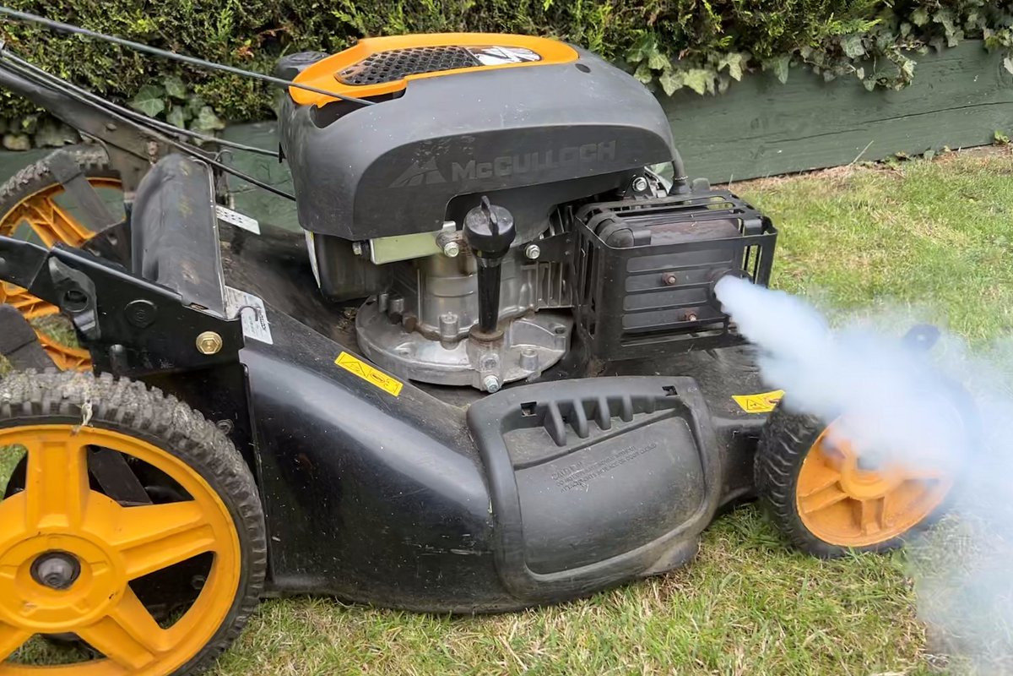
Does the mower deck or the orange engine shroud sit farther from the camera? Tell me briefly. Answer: It would be the orange engine shroud.
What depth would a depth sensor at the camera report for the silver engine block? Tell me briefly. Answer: 131.8 cm.
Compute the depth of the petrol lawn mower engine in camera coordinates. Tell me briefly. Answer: Estimated at 118.2 cm.
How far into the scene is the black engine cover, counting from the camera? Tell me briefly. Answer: The depth is 117.0 cm.
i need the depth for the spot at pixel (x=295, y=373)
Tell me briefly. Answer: I'd estimate 114.2 cm.
